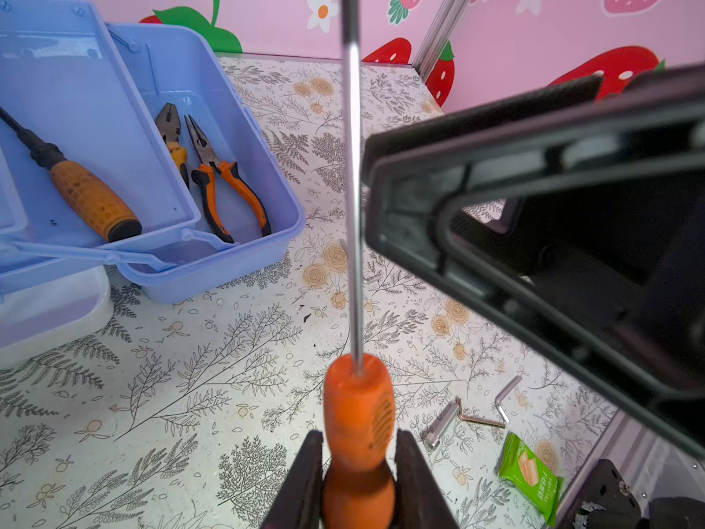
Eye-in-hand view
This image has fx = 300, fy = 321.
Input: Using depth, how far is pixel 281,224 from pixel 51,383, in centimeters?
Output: roughly 22.5 centimeters
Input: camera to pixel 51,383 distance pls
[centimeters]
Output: roughly 23.5 centimeters
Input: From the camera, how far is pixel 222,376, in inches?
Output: roughly 10.9 inches
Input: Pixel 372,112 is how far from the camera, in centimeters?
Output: roughly 53.5 centimeters
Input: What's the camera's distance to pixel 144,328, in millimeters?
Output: roughly 272 millimeters
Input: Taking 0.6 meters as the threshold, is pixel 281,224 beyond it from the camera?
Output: no
